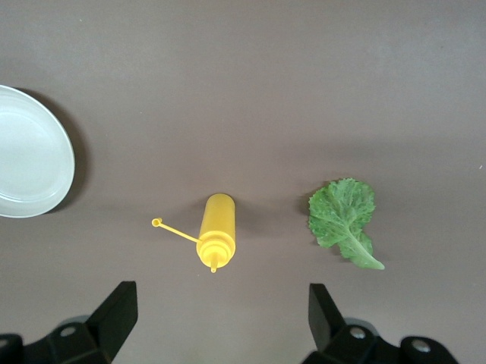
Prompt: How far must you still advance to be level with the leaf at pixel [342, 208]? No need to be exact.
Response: Around 31 cm forward.

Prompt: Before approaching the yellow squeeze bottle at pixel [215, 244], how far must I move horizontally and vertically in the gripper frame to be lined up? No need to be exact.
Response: Go 2 cm left and 3 cm down.

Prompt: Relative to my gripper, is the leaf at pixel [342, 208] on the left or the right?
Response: For the leaf at pixel [342, 208], it's right.

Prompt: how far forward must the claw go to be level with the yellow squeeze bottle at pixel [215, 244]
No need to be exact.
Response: Close to 17 cm.

